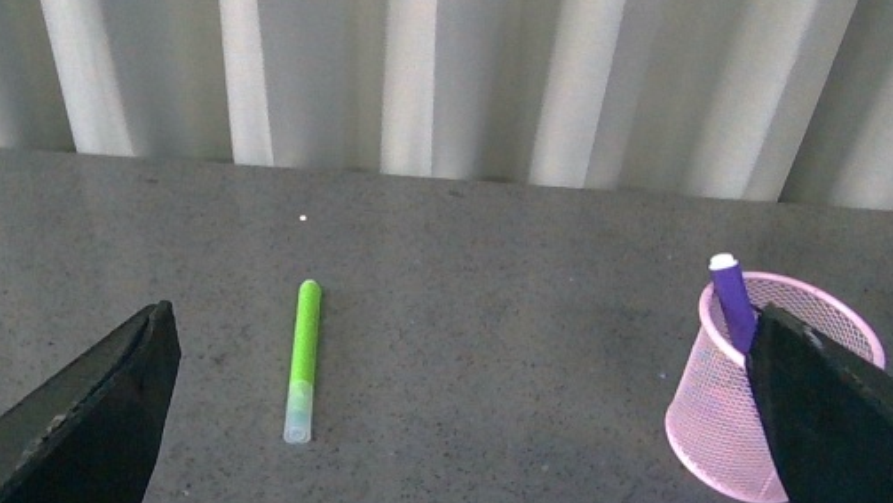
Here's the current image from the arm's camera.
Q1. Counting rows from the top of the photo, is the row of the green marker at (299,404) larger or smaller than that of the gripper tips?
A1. Larger.

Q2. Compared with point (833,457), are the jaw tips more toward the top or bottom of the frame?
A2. Top.

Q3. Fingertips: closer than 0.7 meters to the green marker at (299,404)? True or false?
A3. True.

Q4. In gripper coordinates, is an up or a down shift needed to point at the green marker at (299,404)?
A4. Down.

